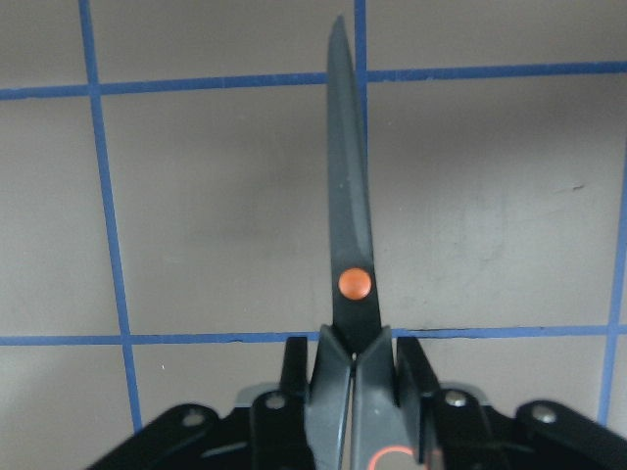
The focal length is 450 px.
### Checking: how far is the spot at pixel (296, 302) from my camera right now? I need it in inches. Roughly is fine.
17 in

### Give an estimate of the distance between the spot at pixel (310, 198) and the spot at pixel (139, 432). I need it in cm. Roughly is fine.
33 cm

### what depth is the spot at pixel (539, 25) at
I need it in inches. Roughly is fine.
15 in

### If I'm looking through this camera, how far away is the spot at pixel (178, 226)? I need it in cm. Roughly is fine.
43 cm

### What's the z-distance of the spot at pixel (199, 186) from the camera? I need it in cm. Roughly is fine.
42 cm

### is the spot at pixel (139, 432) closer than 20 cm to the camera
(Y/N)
Y

